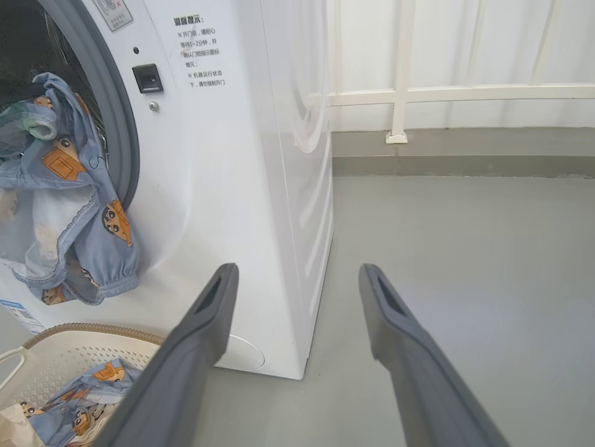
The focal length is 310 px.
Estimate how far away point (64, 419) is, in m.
0.417
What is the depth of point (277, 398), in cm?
47.4
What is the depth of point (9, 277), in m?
0.478
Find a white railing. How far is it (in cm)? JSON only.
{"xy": [481, 93], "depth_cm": 90.0}
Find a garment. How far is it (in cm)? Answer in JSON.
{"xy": [59, 205], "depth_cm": 31.8}
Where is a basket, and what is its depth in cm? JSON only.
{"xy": [77, 341], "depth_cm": 48.0}
